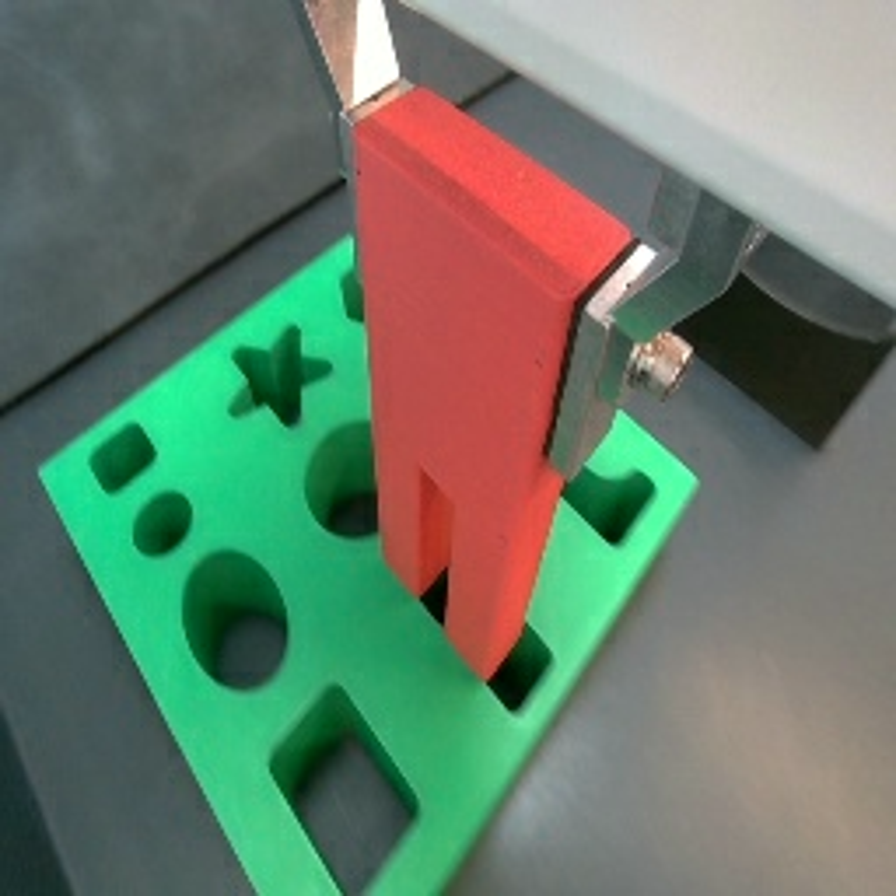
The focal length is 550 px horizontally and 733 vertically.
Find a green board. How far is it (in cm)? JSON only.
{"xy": [229, 495], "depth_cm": 26.1}
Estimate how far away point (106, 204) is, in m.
0.364
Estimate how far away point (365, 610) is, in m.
0.236
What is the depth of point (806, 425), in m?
0.343
